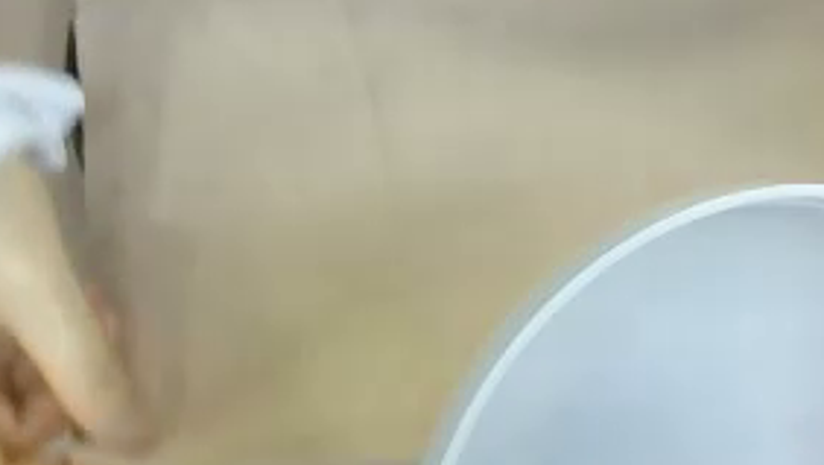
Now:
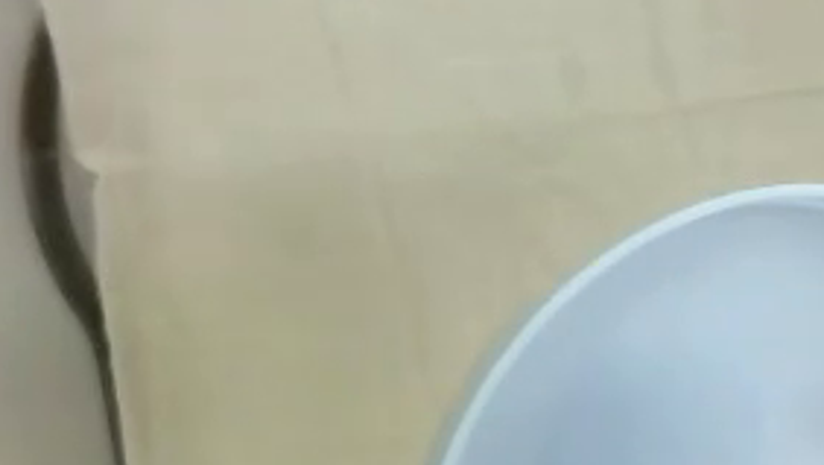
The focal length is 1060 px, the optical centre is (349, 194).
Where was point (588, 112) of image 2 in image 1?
[487, 67]
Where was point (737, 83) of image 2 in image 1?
[614, 44]
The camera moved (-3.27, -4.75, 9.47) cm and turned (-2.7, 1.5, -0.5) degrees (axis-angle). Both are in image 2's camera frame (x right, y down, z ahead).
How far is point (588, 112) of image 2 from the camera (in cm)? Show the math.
Match in image 1: (487, 67)
Lens distortion: small
With the camera's turn undone = (487, 67) rotated by (2.7, -1.5, 0.5) degrees = (461, 18)
Disparity in x = 461 − 588 = -127 px
Pixels from centre = 461 − 349 = 112 px
Depth = (focal length × move right − pixels from centre × move ahead) ÷ disparity = (1060 × (-3.27) − 112 × 9.47) ÷ (-127) = (-3466.2 − 1060.64) ÷ (-127) = -4526.84 ÷ (-127) = 35.6 cm
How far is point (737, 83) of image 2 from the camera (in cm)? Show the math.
Match in image 1: (614, 44)
Lens distortion: too large to triangulate
Estimated depth ≈ 36.2 cm
